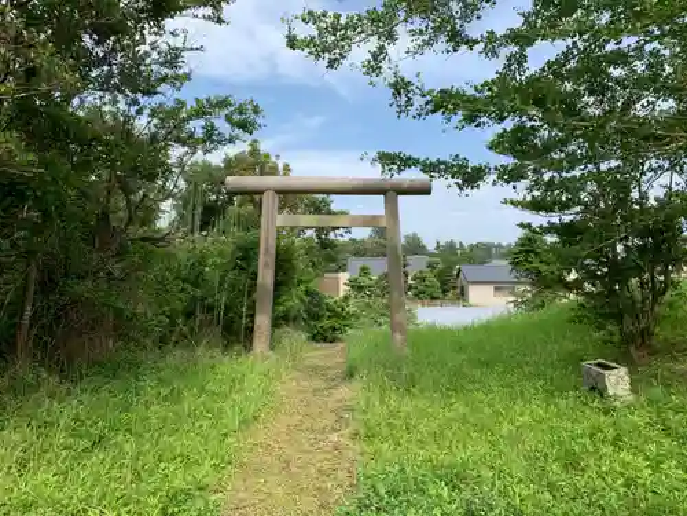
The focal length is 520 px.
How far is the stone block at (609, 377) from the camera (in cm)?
375.2
